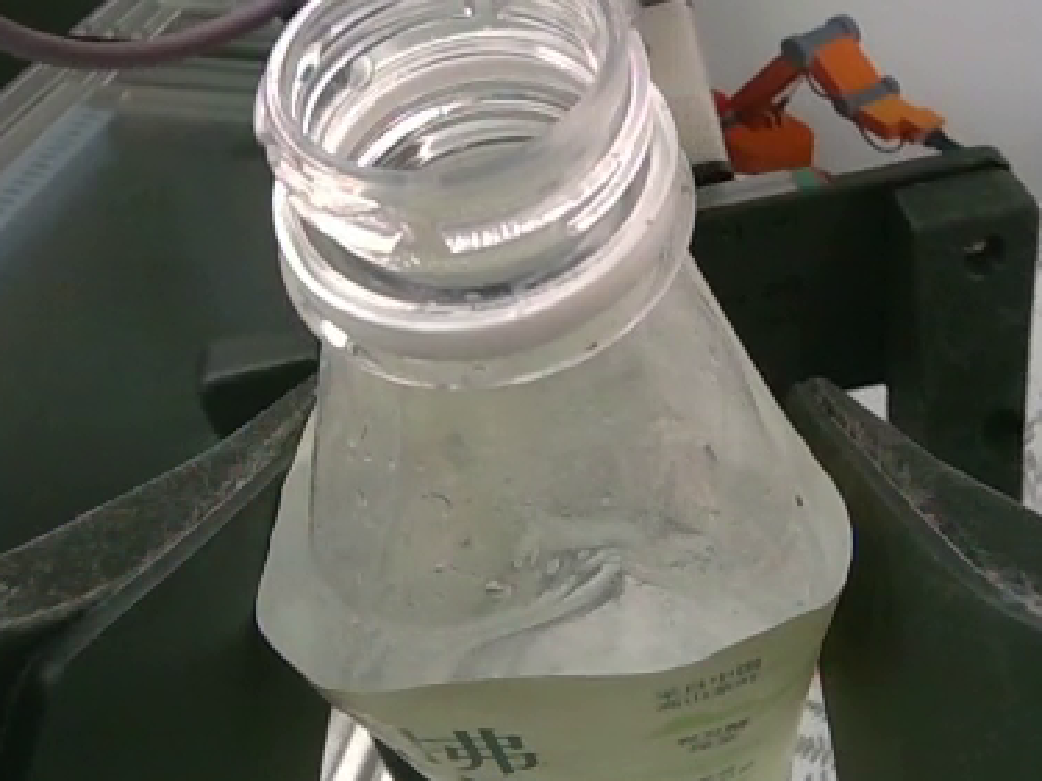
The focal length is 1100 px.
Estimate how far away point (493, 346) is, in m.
0.088
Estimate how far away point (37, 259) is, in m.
0.754
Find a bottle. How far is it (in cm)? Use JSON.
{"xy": [559, 560], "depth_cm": 9.5}
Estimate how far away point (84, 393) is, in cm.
65.1
